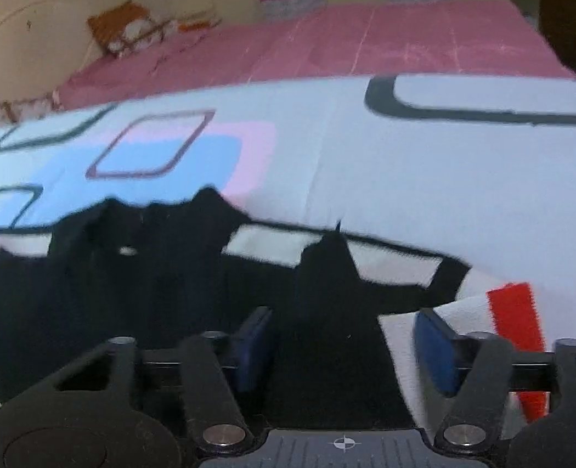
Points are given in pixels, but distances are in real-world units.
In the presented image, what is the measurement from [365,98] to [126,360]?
32.3 cm

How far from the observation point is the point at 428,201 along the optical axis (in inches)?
9.24

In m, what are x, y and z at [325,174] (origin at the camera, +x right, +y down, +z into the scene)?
(0.025, -0.040, 0.273)

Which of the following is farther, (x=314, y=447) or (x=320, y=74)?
(x=320, y=74)

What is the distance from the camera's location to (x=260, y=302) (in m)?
0.195

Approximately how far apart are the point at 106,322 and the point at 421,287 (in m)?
0.162

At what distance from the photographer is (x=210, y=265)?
0.221 meters

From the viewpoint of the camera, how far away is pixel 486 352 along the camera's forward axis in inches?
3.19

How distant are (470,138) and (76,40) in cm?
183.8

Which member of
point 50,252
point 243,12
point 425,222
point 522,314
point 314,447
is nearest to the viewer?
point 314,447

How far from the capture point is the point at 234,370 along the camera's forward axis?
0.297 feet

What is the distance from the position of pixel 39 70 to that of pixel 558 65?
1.834m

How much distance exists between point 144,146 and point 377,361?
31.2 centimetres

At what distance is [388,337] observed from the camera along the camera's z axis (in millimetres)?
139

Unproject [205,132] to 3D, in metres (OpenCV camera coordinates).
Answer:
(-0.076, -0.090, 0.357)

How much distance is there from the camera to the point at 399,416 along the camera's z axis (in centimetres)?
12.0

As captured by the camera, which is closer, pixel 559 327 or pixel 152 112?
pixel 559 327

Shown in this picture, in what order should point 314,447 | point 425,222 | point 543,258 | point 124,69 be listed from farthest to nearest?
point 124,69, point 425,222, point 543,258, point 314,447

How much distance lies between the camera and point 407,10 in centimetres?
144.8

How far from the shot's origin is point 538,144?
25.5 centimetres

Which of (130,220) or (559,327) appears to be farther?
(130,220)

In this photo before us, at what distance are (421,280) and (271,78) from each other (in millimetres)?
982

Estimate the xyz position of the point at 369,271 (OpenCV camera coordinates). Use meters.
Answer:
(0.039, 0.019, 0.197)
